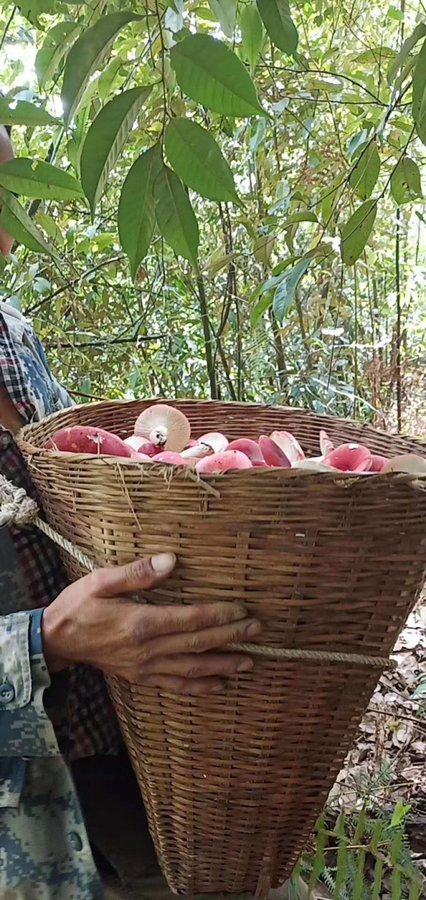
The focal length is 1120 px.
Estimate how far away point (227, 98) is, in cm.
77.0
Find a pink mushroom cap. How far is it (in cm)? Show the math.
Pixel: (223, 462)
Endpoints: (195, 466), (248, 458)
Apparent size = √((248 − 195)² + (466 − 458)²) = 54 px
True size ≈ 4.7 cm
Distance = focal length × true size ÷ apparent size = 1120 × 4.7 ÷ 54 = 97.5 cm
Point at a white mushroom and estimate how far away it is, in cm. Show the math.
Pixel: (164, 427)
Endpoints: (138, 416), (189, 437)
Apparent size = √((189 − 138)² + (437 − 416)²) = 55 px
True size ≈ 5.7 cm
Distance = focal length × true size ÷ apparent size = 1120 × 5.7 ÷ 55 = 116.1 cm
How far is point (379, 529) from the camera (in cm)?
83.1
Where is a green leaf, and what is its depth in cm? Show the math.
Pixel: (138, 207)
Endpoints: (133, 279), (151, 147)
Apparent size = √((151 − 133)² + (279 − 147)²) = 133 px
True size ≈ 9.3 cm
Distance = focal length × true size ÷ apparent size = 1120 × 9.3 ÷ 133 = 78.3 cm
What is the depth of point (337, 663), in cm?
88.9
